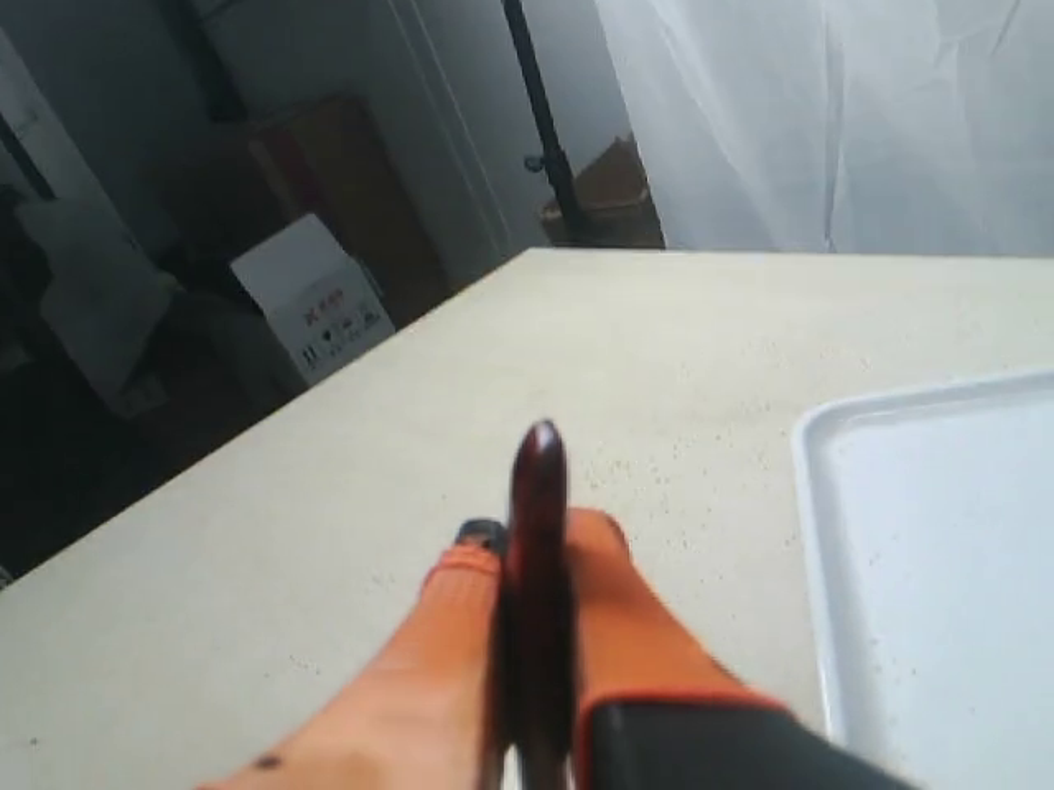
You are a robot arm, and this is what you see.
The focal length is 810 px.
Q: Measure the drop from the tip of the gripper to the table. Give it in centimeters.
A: 17.7
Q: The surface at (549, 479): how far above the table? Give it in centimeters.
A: 20.7
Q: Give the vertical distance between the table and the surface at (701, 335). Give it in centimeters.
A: 0.0
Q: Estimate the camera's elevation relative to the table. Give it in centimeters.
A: 25.5
